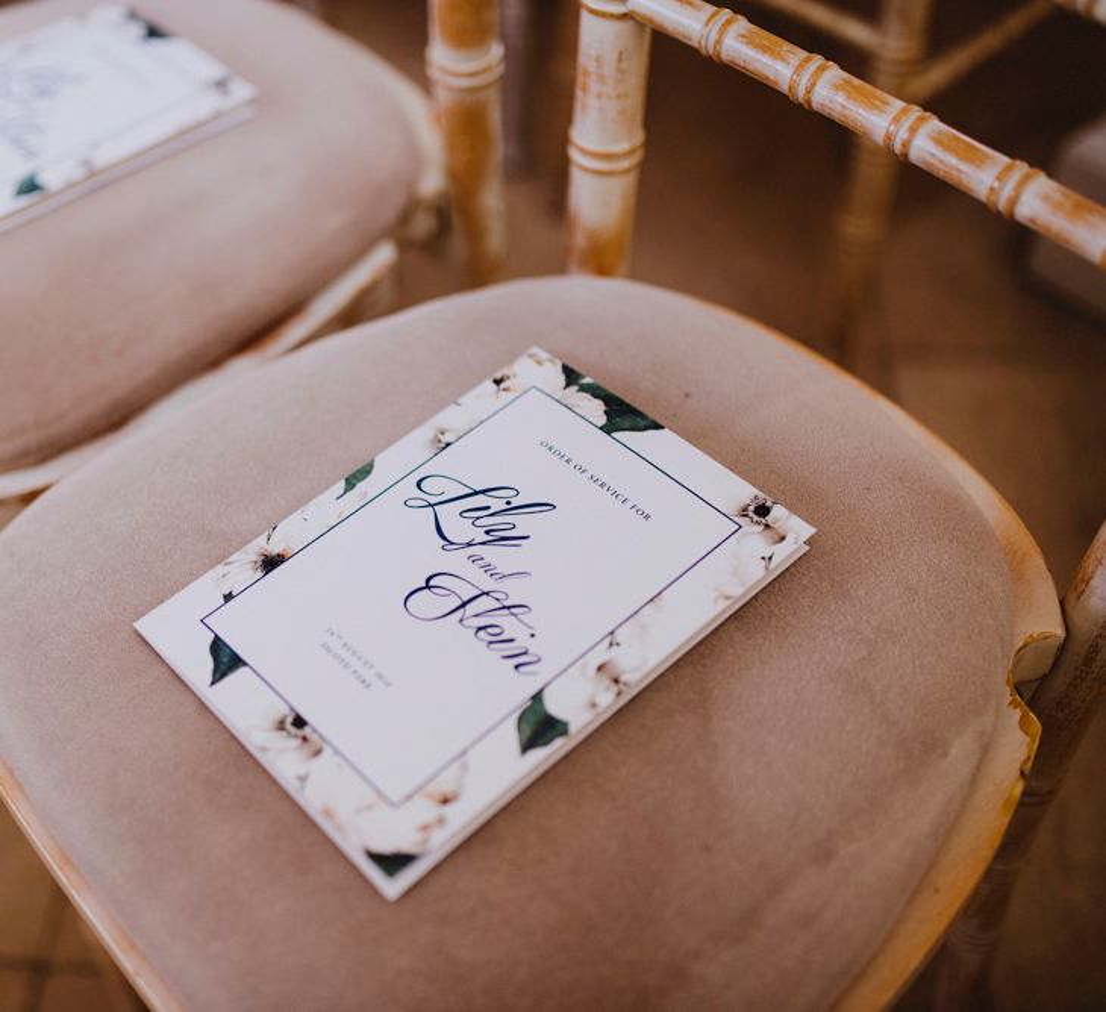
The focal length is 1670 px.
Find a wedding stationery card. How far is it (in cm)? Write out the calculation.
Position in the image: (468, 608)
Edge pixels: (237, 735), (723, 467)
Apparent size = √((723 - 237)² + (735 - 467)²) = 555 px
Actual size ≈ 19.7 cm
Distance from the camera = focal length × actual size / apparent size = 1670 × 19.7 / 555 = 59.3 cm
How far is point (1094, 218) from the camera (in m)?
0.56
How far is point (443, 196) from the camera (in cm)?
84.0
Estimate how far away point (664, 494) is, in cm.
61.6
